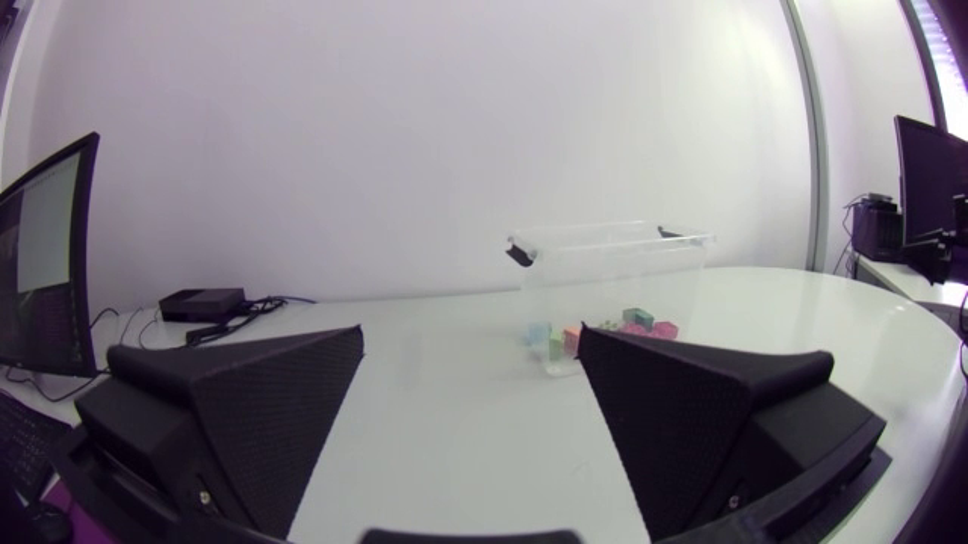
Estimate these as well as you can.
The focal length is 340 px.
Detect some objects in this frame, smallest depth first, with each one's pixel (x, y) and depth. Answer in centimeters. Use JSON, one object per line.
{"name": "clear plastic box", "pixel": [636, 277], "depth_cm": 39.4}
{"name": "pink block", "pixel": [572, 334], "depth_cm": 40.4}
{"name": "green block", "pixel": [637, 316], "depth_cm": 41.1}
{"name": "green block", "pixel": [555, 345], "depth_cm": 41.3}
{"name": "pink block", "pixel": [661, 330], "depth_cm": 42.2}
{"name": "light blue block", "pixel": [537, 334], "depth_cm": 45.6}
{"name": "black cable", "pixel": [251, 310], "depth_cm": 70.0}

